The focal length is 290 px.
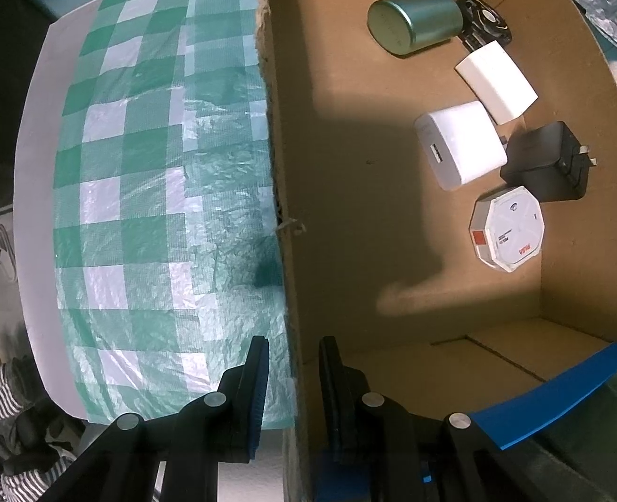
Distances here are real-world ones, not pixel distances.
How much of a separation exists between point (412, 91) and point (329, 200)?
0.10 metres

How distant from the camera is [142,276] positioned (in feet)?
0.52

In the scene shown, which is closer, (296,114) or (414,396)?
(414,396)

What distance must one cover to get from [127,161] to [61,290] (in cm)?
10.6

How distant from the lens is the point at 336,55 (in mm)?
166

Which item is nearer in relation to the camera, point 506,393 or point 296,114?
point 506,393

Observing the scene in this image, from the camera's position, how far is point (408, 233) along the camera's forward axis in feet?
0.58

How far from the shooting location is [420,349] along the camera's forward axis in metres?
0.17

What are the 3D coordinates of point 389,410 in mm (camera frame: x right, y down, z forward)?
(24, 45, 71)

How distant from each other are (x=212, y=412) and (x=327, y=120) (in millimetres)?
165

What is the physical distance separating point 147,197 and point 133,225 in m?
0.02

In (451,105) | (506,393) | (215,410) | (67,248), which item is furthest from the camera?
(451,105)

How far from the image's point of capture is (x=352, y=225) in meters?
0.17

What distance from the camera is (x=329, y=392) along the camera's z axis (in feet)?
0.27

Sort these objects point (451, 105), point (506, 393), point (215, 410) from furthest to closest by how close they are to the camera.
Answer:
point (451, 105) → point (506, 393) → point (215, 410)

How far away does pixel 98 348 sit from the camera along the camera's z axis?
0.16m

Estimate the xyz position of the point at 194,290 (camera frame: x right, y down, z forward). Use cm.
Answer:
(-6.8, 2.3, 16.4)

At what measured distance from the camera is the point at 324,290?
0.17 metres

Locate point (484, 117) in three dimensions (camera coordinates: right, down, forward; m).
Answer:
(0.116, -0.089, 0.150)

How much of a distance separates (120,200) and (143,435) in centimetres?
14.9

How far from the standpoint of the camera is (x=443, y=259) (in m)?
0.18

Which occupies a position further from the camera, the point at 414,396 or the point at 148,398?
the point at 148,398

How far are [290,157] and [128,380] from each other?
0.19 m
